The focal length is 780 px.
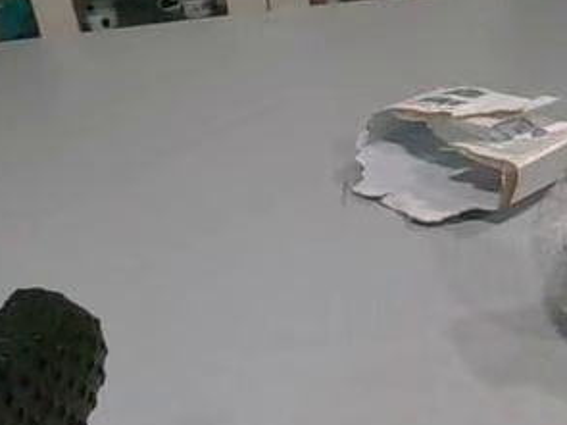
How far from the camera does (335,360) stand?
0.302 metres

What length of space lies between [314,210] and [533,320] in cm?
14.4

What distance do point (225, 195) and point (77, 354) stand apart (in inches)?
13.91

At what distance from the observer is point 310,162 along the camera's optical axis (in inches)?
18.46

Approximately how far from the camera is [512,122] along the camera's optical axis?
40.7cm

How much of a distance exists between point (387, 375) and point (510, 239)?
11.1 cm

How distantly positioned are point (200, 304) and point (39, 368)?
0.270m

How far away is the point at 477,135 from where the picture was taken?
1.341 feet

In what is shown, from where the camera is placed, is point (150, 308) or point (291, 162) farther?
point (291, 162)

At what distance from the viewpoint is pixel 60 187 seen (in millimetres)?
488

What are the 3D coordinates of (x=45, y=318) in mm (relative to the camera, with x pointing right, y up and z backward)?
(-27, -12, -87)

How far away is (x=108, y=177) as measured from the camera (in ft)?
1.606

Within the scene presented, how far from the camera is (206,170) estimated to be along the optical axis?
18.94 inches

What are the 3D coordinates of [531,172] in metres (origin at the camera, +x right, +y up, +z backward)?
(0.120, 0.019, -0.373)

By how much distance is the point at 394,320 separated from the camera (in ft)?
1.050

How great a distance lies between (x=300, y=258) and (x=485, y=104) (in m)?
0.136

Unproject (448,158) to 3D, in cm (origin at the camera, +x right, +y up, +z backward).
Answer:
(9.3, 2.9, -43.3)

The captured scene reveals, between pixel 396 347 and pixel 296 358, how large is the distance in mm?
40

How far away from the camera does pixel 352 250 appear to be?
374 millimetres
